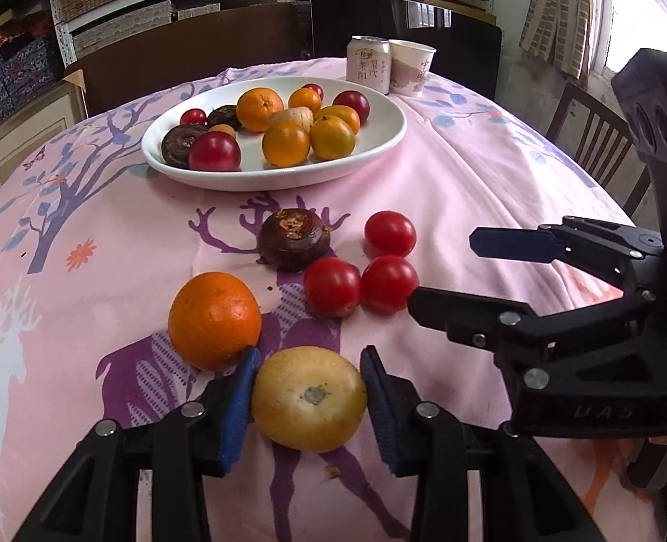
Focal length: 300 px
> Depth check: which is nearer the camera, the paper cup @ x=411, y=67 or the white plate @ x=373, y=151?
It's the white plate.
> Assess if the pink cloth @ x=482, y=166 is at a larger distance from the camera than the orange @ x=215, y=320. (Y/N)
Y
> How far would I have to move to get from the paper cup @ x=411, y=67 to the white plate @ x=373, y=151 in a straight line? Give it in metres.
approx 0.271 m
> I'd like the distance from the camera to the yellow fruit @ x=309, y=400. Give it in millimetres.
About 93 mm.
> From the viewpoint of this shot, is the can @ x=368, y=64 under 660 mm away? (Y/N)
Y
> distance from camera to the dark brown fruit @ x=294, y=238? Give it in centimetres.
The dark brown fruit @ x=294, y=238 sits about 16.1 cm away.
